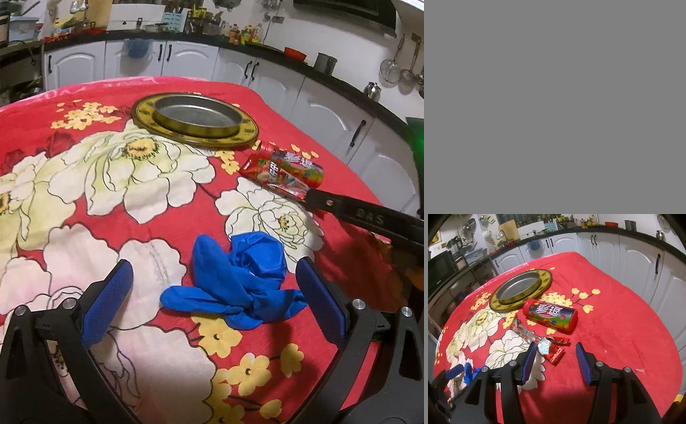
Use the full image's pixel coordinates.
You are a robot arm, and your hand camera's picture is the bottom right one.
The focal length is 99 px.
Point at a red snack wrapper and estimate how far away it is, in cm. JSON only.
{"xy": [552, 349], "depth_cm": 11.9}
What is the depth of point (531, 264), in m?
0.384
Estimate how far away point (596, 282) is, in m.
0.198
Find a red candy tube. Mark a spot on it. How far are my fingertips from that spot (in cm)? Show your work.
Where the fingertips would meet: at (557, 347), depth: about 12.9 cm
Red candy tube: at (550, 315), depth: about 14.0 cm
Forward = object depth - fingertip depth = 14.0 - 12.9 = 1.1 cm
Right of the fingertips: about -0.9 cm
Down from the fingertips: about -4.3 cm
Distance = sqrt(forward^2 + right^2 + down^2) = sqrt(1.1^2 + (-0.9)^2 + (-4.3)^2) = 4.5 cm
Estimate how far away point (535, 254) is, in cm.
112.0
